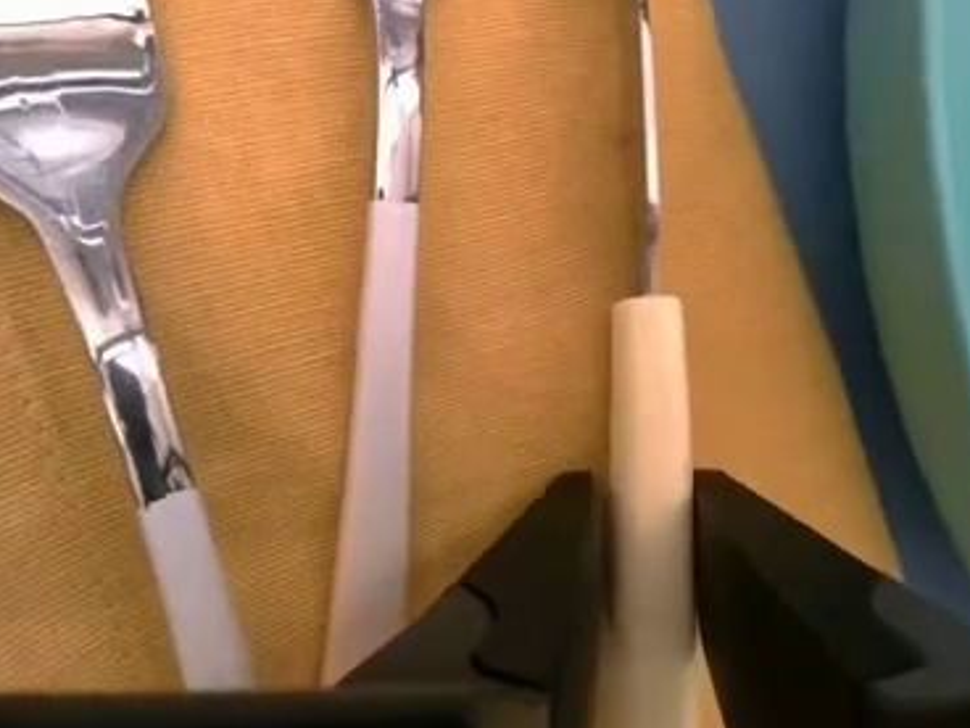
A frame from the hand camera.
In the camera's view, which way, left or right, should the fork located at column 19, row 51 be pushed to move it away from the gripper? left
From the camera's view, can you rule out the fork located at column 19, row 51 being to the left of the spoon located at column 394, row 183? no
After an up-down flip of the picture, where would the spoon located at column 394, row 183 sit relative to the knife located at column 644, row 262: left or right? left
Scanning the photo from top to bottom, do you reach the spoon located at column 394, row 183 after the blade located at column 641, row 51? yes
To find the knife located at column 644, row 262 in a copy of this photo flipped top-to-bottom, should you look on the left or right? right
Should a rope on the blade located at column 641, row 51 be pulled leftwards to centre it in the frame? yes
